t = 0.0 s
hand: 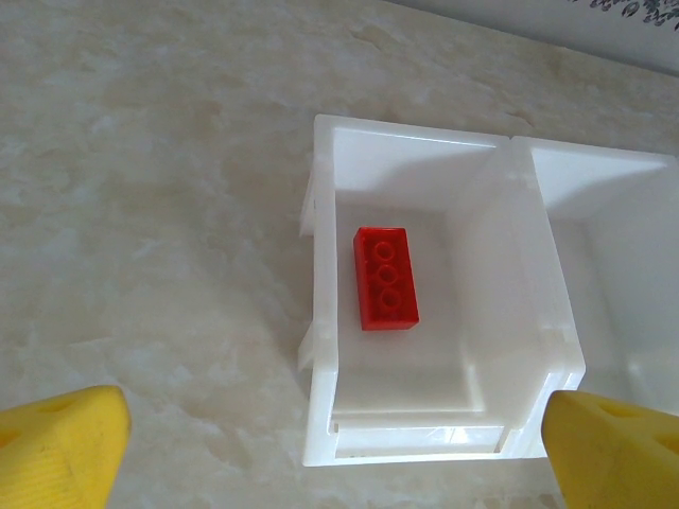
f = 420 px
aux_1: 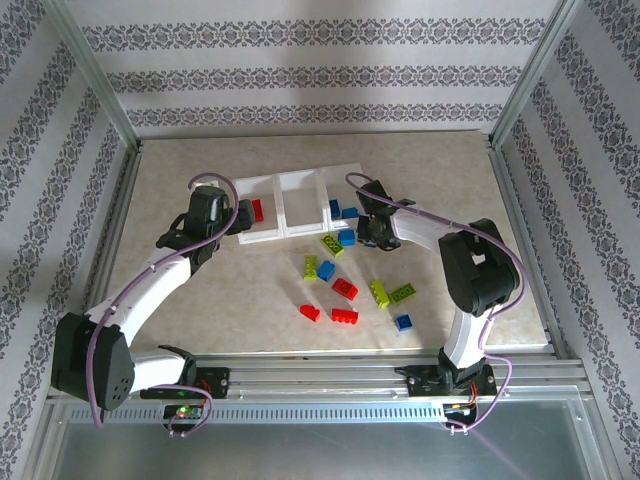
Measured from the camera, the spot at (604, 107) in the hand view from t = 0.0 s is 407 millimetres away.
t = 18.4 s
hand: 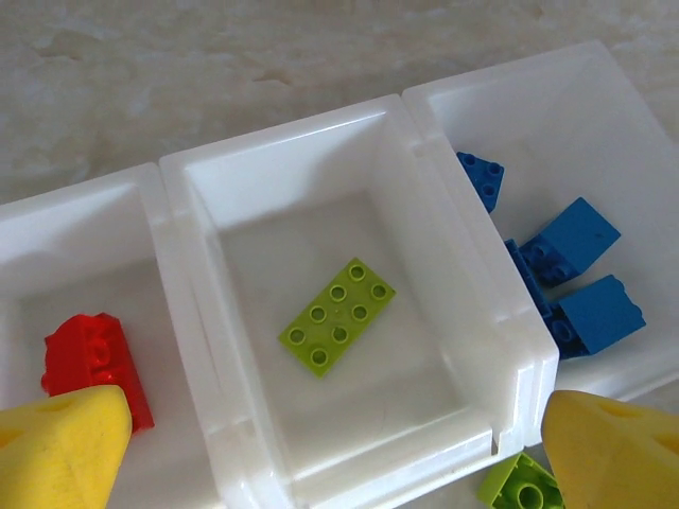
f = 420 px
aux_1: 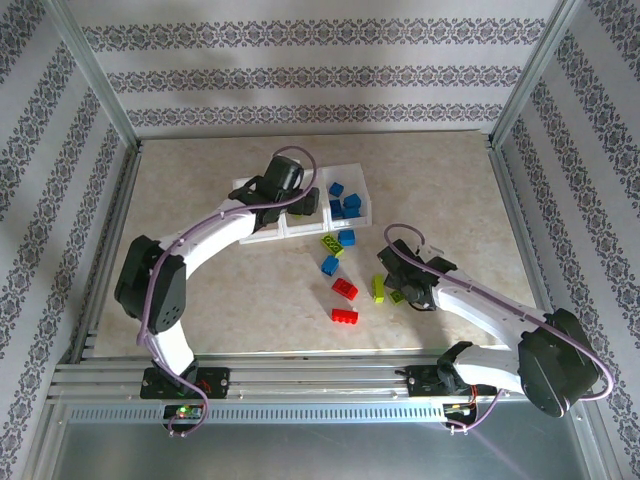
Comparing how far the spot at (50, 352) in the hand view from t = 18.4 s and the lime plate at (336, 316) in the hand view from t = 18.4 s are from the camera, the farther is the lime plate at (336, 316) in the hand view from t = 18.4 s.
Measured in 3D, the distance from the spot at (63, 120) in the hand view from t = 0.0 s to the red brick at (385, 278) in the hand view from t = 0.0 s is 251 millimetres.
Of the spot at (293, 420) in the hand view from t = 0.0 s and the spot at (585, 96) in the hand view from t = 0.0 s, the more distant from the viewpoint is the spot at (585, 96) in the hand view from t = 0.0 s.
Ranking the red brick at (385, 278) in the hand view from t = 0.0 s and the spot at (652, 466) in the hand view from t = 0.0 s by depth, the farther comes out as the red brick at (385, 278) in the hand view from t = 0.0 s.
